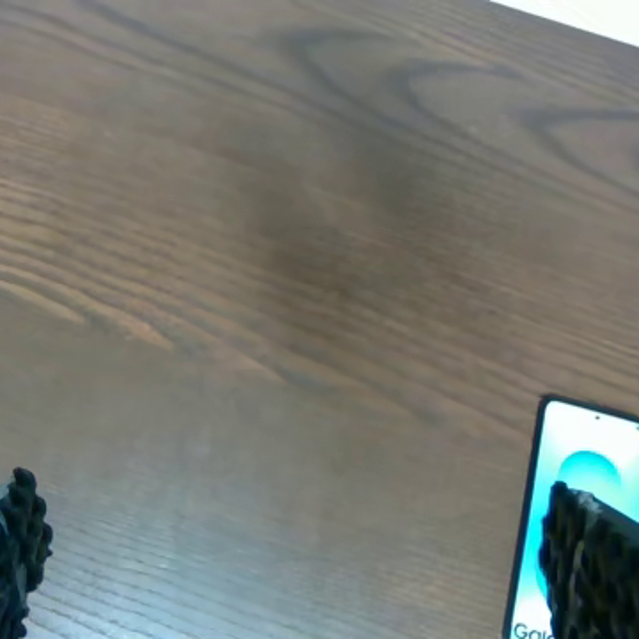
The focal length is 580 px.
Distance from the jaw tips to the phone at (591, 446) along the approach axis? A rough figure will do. 0.23 m
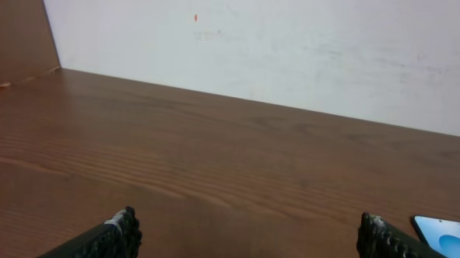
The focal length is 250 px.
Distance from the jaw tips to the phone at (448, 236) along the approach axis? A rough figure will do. 0.16 m
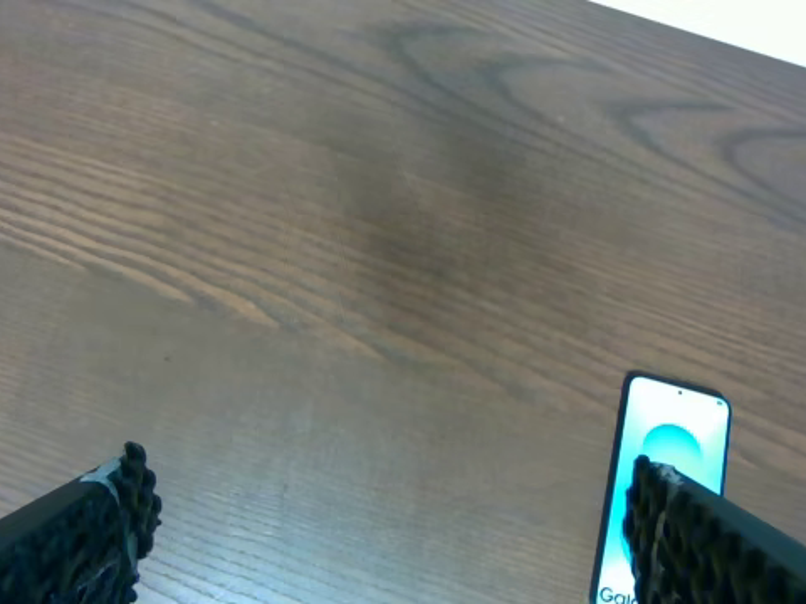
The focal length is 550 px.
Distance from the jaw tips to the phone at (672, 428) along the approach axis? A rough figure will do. 0.22 m
